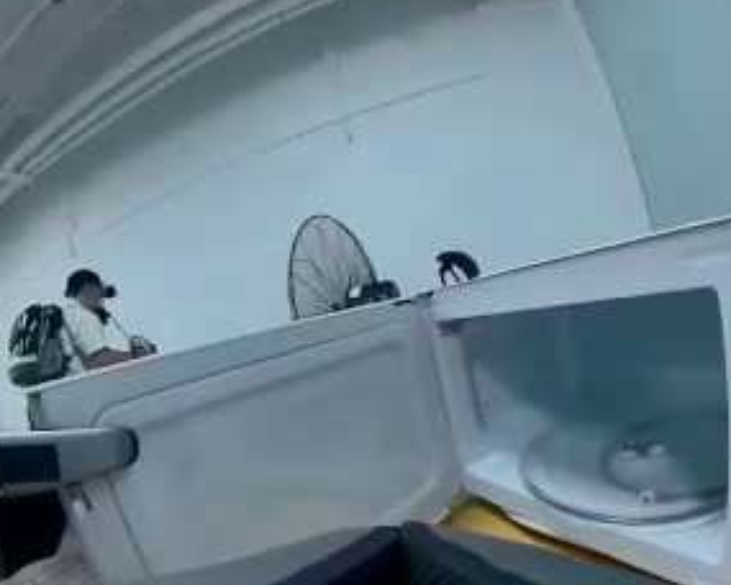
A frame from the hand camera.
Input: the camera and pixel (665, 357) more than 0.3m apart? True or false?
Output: True
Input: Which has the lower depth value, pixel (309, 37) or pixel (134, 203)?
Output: Pixel (309, 37)
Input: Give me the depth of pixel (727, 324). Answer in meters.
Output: 0.15m
